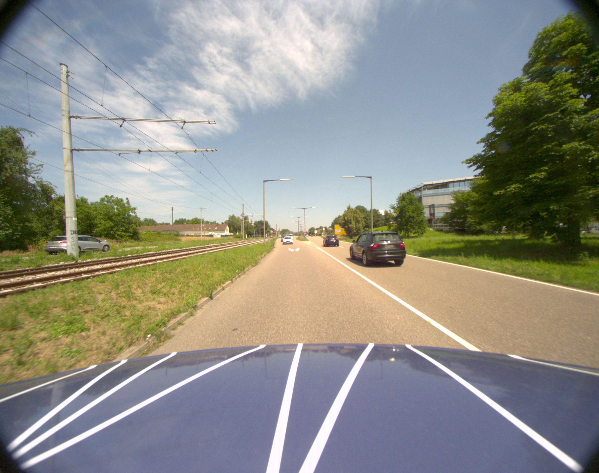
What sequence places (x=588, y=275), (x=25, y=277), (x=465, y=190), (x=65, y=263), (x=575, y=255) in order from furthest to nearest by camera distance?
(x=465, y=190) → (x=65, y=263) → (x=575, y=255) → (x=25, y=277) → (x=588, y=275)

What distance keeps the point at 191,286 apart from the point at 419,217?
44.4 metres

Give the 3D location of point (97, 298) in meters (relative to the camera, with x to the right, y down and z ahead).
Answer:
(-3.91, 1.14, 4.05)

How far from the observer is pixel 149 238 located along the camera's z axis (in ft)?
137

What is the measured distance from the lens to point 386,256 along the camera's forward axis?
25.8 feet

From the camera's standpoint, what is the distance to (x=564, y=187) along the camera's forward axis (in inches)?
330

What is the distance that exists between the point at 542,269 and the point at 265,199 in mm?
24366

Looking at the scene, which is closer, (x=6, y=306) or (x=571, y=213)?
(x=6, y=306)

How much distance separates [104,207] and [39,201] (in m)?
19.7

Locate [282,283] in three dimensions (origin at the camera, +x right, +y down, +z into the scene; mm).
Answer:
(-666, 1611, 7597)

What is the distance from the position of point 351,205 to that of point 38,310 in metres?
62.0

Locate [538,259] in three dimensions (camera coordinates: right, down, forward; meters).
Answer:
(11.01, 0.95, 9.75)

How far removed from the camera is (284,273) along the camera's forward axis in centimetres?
957

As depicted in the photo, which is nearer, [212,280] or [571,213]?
[212,280]

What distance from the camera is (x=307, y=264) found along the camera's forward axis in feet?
39.5

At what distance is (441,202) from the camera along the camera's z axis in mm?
59731

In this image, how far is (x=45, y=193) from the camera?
16766 millimetres

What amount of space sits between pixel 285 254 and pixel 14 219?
19250 mm

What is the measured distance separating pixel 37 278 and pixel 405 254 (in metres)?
12.9

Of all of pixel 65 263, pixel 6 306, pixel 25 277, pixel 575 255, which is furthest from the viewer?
pixel 65 263

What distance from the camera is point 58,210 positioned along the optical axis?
55.0 feet

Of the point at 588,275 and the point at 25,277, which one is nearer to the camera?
the point at 588,275

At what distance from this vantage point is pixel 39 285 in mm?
5872
